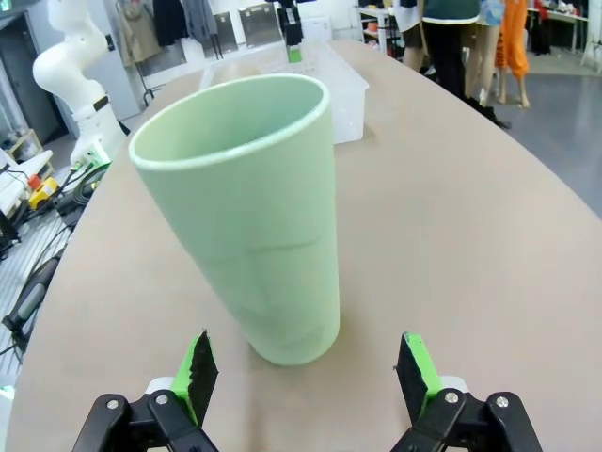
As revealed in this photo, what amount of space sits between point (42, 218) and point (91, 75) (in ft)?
10.77

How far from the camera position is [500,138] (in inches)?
14.78

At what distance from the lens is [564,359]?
0.17 metres

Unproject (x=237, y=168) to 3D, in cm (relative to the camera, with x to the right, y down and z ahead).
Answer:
(-2.0, -2.2, 10.1)

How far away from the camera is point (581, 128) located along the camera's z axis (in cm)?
196.6

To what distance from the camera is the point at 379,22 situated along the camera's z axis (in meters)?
2.41

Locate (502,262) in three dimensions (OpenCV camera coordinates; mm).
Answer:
(161, 19, 244)

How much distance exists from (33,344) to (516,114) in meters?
2.97

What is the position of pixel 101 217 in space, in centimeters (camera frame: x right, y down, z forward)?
(-26.6, -2.9, 39.6)

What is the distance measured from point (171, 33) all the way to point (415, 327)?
387.7 cm

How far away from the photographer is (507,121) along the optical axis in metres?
2.12

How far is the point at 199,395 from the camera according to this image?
10.4cm

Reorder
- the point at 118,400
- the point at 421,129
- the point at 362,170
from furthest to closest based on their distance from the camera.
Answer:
the point at 421,129 → the point at 362,170 → the point at 118,400

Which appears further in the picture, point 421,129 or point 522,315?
point 421,129

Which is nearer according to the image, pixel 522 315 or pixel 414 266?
pixel 522 315

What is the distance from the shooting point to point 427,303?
23.2 centimetres

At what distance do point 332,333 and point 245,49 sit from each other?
387.8 cm

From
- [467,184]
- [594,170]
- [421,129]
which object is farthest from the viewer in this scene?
[594,170]

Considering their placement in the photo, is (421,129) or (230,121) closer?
(230,121)

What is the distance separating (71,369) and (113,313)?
0.221 ft

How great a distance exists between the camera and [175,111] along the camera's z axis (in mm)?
139

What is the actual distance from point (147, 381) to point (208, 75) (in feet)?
1.58

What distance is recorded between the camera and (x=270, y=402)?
7.81 inches
